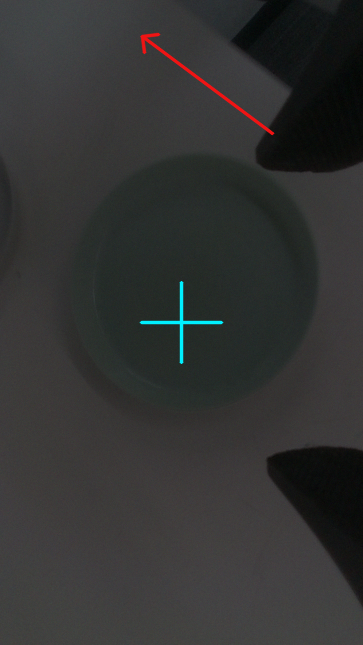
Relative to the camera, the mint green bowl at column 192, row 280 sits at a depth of 36 centimetres.
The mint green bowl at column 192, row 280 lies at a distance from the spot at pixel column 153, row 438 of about 13 centimetres.
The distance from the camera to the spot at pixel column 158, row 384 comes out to 35 centimetres.
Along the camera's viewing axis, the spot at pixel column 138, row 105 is 40 centimetres out.
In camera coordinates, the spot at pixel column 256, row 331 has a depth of 34 centimetres.
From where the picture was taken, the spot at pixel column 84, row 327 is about 37 centimetres away.
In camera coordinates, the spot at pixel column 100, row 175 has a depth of 41 centimetres.
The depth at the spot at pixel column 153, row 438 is 35 centimetres.
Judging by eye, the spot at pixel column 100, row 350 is 37 centimetres from the camera.
